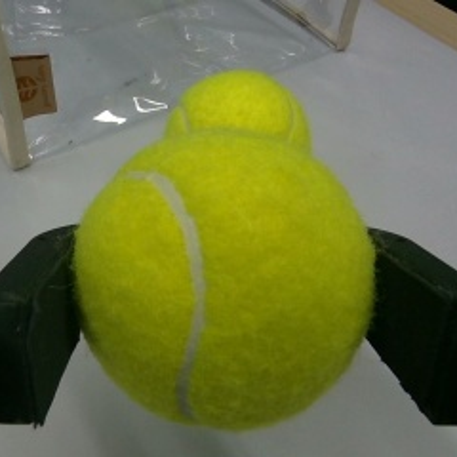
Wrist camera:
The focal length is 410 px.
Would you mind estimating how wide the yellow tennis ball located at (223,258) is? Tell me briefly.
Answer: 2.0 inches
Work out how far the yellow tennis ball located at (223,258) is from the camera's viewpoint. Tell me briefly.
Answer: Looks like 2.2 inches.
